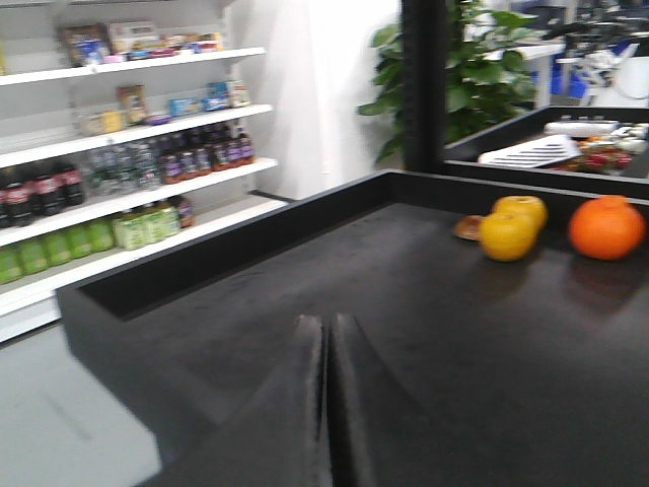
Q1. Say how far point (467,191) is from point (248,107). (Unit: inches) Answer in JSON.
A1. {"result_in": 79.1}

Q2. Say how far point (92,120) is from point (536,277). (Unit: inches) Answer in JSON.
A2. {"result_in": 84.5}

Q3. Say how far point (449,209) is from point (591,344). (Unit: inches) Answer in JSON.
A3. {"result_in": 19.6}

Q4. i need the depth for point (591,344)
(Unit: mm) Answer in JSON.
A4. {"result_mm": 582}

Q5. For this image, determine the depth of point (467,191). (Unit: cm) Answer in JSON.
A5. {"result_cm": 100.6}

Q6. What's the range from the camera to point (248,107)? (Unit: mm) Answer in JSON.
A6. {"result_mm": 2790}

